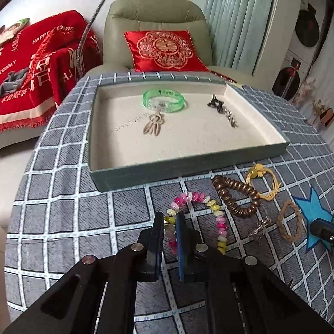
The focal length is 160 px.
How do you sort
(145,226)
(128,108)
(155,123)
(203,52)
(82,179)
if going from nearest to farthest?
(145,226), (82,179), (155,123), (128,108), (203,52)

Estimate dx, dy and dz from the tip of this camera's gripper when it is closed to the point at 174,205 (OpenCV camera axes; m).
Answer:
(0.004, -0.008, 0.010)

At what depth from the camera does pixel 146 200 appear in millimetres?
155

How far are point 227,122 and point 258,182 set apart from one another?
126mm

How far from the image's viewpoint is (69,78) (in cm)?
57.4

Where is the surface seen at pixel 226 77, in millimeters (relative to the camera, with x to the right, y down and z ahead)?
(302, -463, 683)

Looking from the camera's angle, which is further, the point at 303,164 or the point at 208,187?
the point at 303,164

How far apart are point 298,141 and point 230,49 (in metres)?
1.016

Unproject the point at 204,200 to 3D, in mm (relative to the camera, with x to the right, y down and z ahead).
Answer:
(38, 34, 154)

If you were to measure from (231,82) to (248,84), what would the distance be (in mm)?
121

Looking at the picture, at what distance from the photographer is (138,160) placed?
0.182m

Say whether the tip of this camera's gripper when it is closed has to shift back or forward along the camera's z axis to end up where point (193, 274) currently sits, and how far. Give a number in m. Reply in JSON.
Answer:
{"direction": "back", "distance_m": 0.066}

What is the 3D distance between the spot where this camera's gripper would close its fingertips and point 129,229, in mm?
41

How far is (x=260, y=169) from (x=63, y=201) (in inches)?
9.75

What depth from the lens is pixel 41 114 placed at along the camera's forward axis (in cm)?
58.5

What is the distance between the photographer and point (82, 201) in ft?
0.482

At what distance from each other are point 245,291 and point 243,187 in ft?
0.415

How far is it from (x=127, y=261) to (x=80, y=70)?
0.779 metres

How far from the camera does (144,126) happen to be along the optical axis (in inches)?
8.74

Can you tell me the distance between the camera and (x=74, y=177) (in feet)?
0.537

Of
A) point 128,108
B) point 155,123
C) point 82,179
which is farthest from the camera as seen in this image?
point 128,108

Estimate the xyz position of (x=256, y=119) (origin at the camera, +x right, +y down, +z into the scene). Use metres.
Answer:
(0.176, -0.096, 0.268)

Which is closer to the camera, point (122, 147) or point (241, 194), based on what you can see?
point (241, 194)

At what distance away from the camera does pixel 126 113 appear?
24.3 cm

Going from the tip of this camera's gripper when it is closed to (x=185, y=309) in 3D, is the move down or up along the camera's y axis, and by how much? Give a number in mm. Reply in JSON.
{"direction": "down", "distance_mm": 76}

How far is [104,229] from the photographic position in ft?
0.431

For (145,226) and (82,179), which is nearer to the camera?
(145,226)
